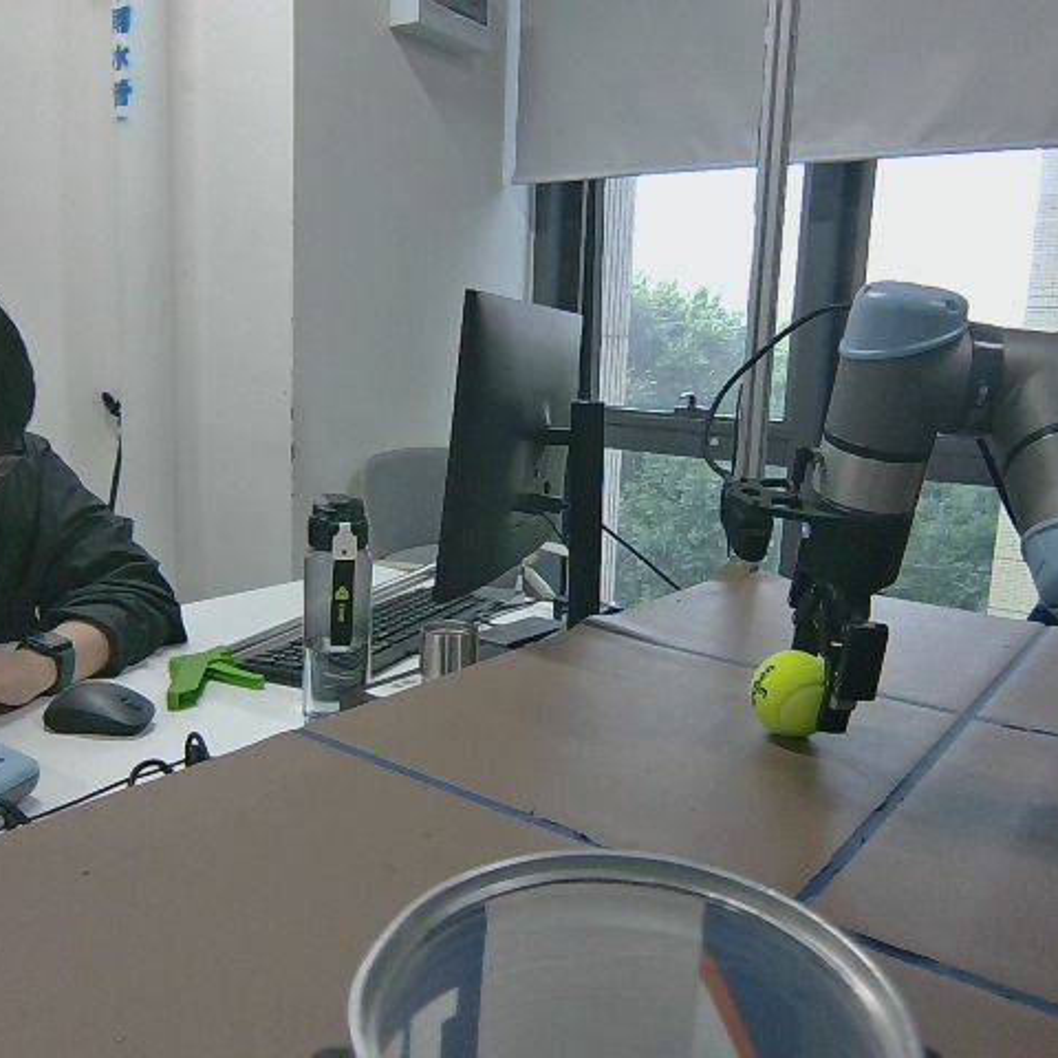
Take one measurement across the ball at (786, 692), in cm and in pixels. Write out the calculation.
Real size: about 6.4 cm
Edge pixels: (786, 651), (786, 735)
Apparent size = 735 - 651 = 84 px
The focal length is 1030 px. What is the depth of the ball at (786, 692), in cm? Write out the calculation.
Distance from the camera = focal length * real size / apparent size = 1030 * 6.4 / 84 = 78.5 cm
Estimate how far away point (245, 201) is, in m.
2.355
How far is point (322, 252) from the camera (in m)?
2.388
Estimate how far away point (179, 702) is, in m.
1.096
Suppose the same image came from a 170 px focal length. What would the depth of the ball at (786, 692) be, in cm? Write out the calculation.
Distance from the camera = focal length * real size / apparent size = 170 * 6.4 / 84 = 13.0 cm
